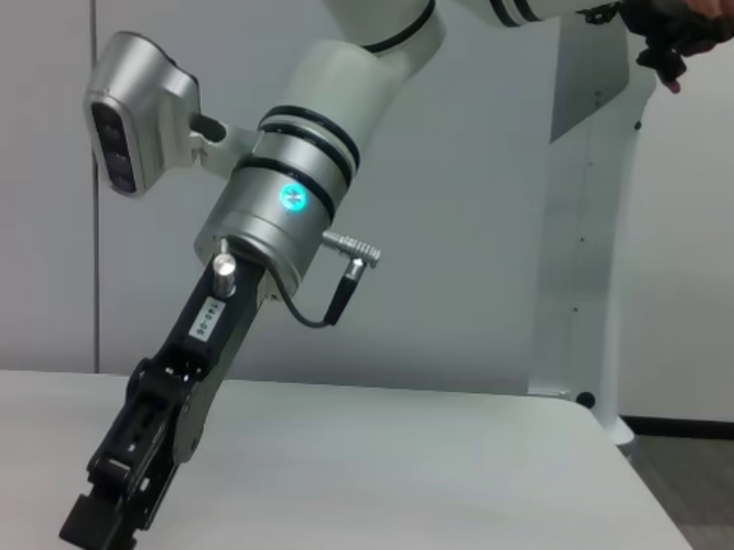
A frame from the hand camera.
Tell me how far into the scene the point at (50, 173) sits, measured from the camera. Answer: about 739 mm
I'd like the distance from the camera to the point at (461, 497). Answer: about 567 mm
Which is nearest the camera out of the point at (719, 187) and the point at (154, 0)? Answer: the point at (154, 0)
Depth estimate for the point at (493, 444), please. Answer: about 652 mm
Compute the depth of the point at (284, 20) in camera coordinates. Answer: about 715 mm
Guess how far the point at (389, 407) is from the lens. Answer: about 715 mm
